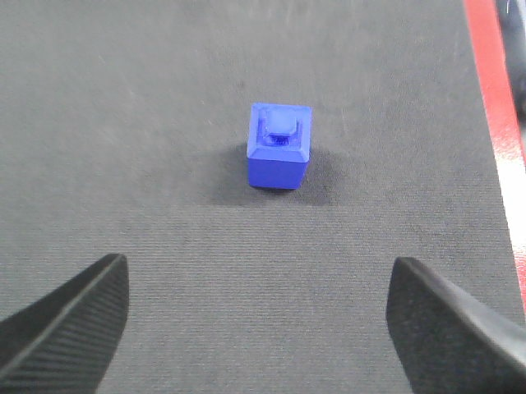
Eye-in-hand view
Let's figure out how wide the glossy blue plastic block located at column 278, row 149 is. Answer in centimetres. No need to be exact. approximately 4 cm
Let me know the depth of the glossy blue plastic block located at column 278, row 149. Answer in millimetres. approximately 293 mm
